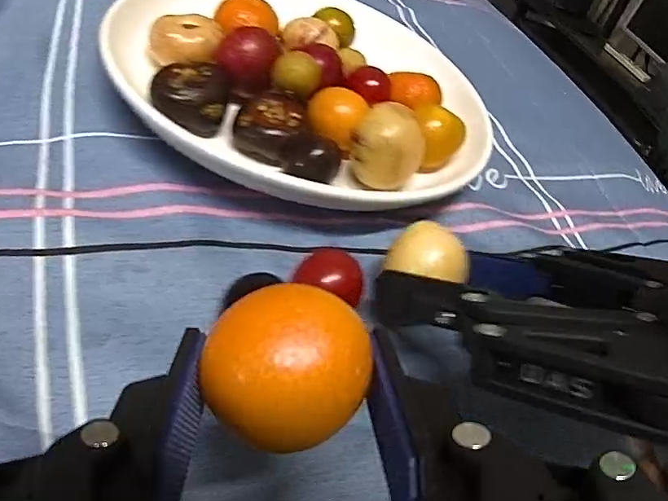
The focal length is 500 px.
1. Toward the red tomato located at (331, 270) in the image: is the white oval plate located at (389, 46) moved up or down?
down
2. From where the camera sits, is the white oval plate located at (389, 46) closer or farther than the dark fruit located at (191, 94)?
farther
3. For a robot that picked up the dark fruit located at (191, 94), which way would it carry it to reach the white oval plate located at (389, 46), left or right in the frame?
right
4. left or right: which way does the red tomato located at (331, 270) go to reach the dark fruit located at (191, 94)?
left
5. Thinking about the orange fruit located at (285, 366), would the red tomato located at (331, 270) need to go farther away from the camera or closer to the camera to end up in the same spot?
closer
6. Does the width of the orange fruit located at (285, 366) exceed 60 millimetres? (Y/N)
N
